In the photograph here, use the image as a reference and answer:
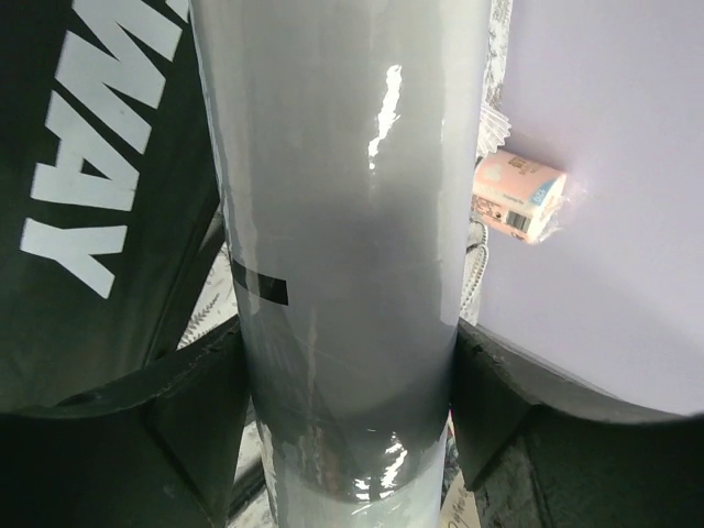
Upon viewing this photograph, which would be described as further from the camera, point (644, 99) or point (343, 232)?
point (644, 99)

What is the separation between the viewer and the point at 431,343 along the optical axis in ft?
0.333

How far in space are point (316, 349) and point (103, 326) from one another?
8.15 inches

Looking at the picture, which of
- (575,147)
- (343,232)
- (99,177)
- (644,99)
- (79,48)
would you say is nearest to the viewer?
(343,232)

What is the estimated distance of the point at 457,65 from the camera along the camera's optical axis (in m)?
0.077

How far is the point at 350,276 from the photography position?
8.6cm

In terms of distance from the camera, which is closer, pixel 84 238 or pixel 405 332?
pixel 405 332

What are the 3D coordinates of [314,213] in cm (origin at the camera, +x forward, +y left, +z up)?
(8.0, 0.7, 1.0)

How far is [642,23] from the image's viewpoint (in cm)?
43.7

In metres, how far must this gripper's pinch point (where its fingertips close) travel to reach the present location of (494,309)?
0.866

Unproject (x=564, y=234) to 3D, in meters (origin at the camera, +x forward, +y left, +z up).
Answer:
(0.684, -0.339, 0.053)

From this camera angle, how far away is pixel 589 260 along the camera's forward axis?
2.252 ft

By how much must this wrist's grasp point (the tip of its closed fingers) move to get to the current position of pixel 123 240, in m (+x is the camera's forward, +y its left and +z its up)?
(0.090, 0.127, 0.035)

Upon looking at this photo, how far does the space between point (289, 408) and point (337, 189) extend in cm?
5.7

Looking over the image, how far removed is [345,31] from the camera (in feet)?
0.221

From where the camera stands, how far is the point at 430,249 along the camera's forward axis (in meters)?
0.090

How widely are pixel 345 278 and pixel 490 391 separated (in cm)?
4.2

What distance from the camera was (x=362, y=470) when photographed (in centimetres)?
10.8

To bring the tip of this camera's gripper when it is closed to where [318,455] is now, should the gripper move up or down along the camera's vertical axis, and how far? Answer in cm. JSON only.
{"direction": "down", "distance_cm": 2.8}

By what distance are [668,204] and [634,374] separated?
39.8cm

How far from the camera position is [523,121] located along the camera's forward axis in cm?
59.9

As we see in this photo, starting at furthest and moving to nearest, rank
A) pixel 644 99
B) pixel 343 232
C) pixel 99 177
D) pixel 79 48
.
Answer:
pixel 644 99
pixel 99 177
pixel 79 48
pixel 343 232

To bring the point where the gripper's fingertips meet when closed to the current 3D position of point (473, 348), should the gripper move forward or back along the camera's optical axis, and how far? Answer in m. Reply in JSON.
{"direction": "back", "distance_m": 0.038}

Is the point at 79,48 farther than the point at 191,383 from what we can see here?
Yes

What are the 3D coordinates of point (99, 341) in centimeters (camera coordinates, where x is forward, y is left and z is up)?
(24.9, 14.9, -4.3)

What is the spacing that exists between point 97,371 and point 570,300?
0.757m

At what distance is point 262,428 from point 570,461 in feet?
0.275
